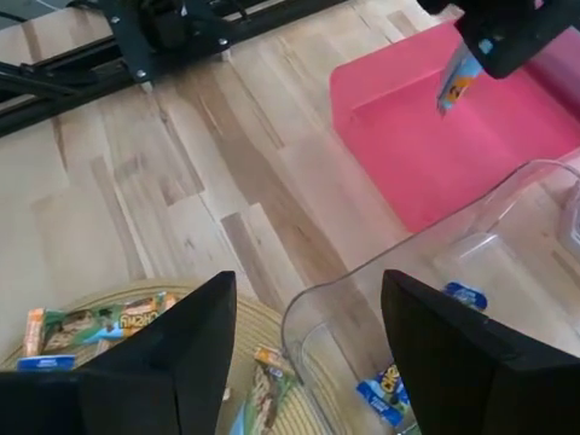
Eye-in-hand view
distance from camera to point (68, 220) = 16.4 in
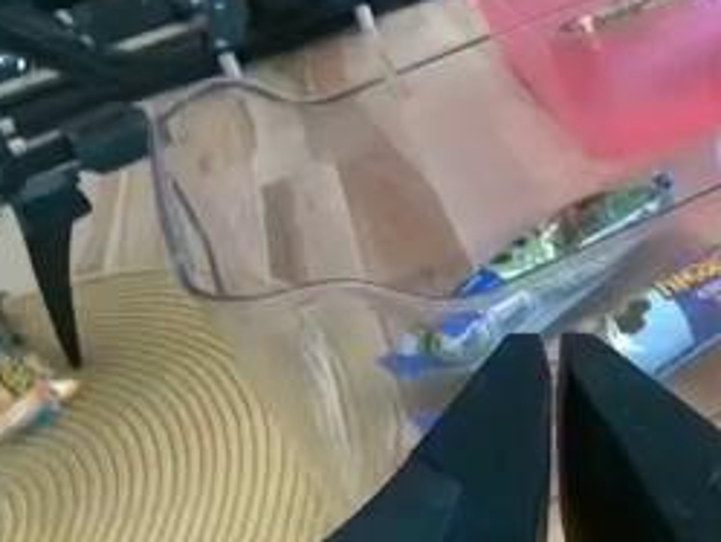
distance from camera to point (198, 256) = 19.4 in
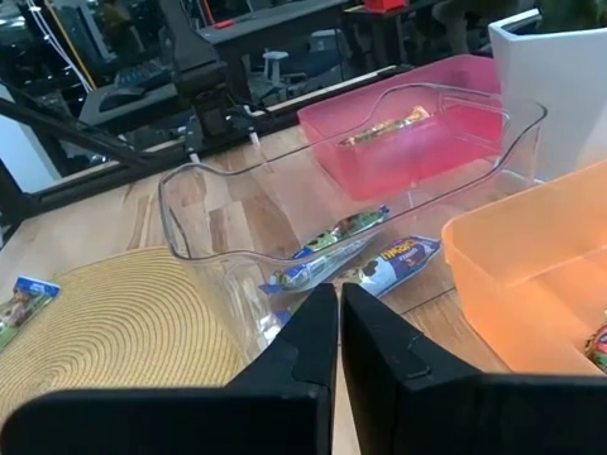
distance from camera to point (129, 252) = 19.3 in
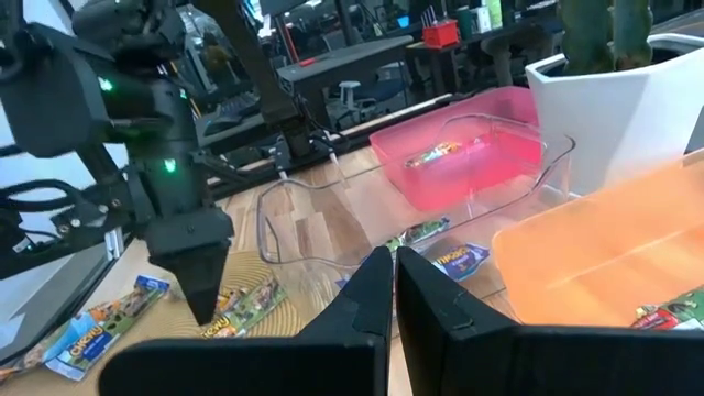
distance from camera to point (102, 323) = 16.2 in
